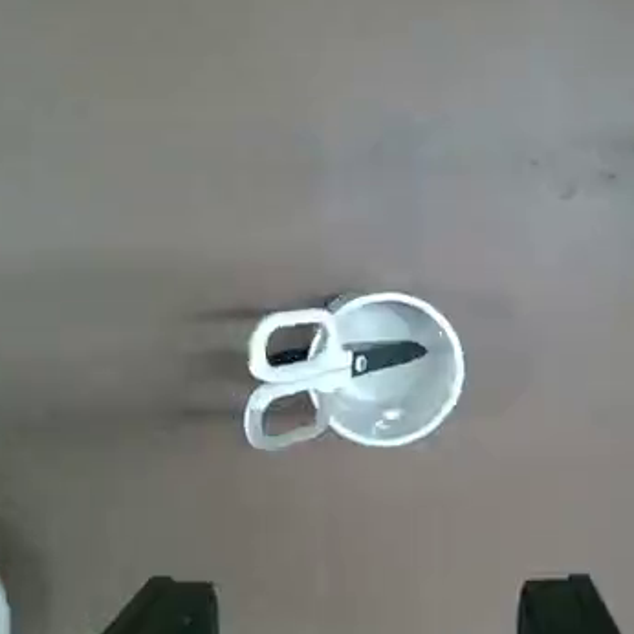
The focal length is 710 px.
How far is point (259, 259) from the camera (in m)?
0.49
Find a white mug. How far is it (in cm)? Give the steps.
Pixel: (385, 407)
Edge pixels: (351, 295), (355, 441)
Size in the image = √((355 − 351)² + (441 − 295)²) = 146 px
Real size ≈ 9.1 cm
Depth = focal length × real size ÷ size in the image = 710 × 9.1 ÷ 146 = 44.3 cm
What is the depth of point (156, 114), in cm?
46.1
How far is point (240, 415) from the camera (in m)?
0.51
